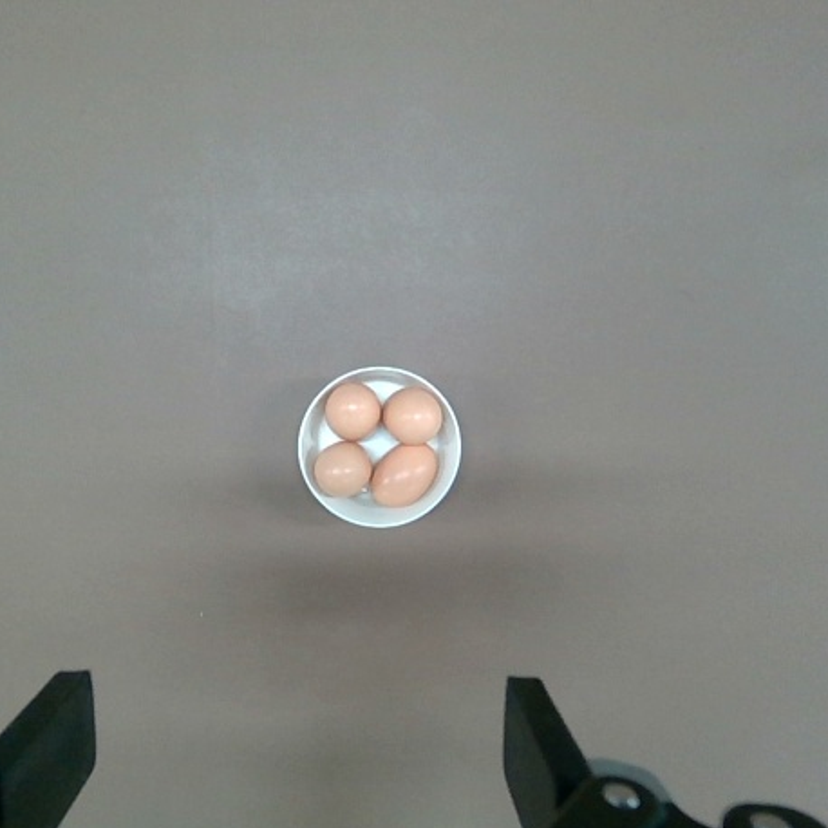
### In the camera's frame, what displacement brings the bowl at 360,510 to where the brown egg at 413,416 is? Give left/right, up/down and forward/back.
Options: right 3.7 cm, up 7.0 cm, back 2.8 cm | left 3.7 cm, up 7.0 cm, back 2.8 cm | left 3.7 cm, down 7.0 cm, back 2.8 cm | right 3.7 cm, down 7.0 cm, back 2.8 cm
right 3.7 cm, up 7.0 cm, back 2.8 cm

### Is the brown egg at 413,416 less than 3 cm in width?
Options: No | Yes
No

